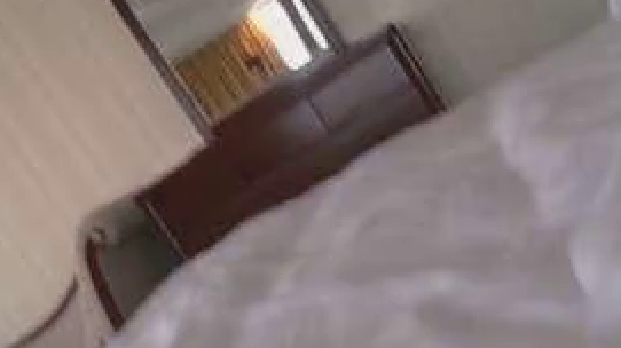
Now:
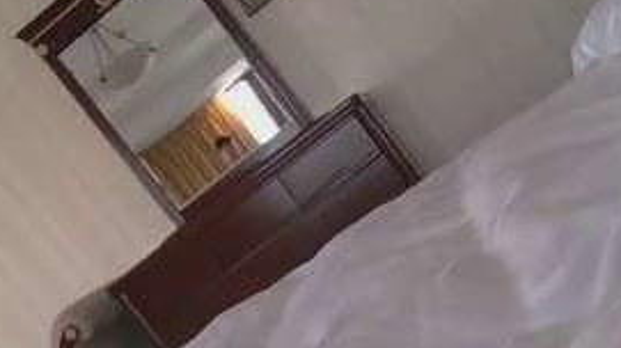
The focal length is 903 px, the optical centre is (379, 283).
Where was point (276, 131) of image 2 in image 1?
[307, 55]
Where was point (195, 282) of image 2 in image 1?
[219, 197]
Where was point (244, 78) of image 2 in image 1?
out of view
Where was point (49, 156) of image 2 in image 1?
[83, 61]
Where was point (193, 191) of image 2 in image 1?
[222, 108]
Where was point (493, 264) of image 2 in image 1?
[513, 177]
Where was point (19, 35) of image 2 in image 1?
out of view
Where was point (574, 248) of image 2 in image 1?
[586, 163]
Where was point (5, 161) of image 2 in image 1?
[40, 62]
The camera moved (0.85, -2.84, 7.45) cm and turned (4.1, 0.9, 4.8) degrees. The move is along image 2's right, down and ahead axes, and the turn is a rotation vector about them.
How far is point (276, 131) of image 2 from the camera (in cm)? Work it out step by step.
In image 1: (307, 55)
Lens distortion: small
Without the rotation = (307, 55) rotated by (-4.1, -0.9, -4.8) degrees = (278, 130)
Disparity in x = 278 - 276 = 2 px, too small to triangulate
Estimated depth ≈ 360.7 cm
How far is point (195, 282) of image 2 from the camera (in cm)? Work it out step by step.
In image 1: (219, 197)
Lens distortion: small
Without the rotation = (219, 197) rotated by (-4.1, -0.9, -4.8) degrees = (201, 276)
Disparity in x = 201 - 195 = 6 px, too small to triangulate
Estimated depth ≈ 330.0 cm
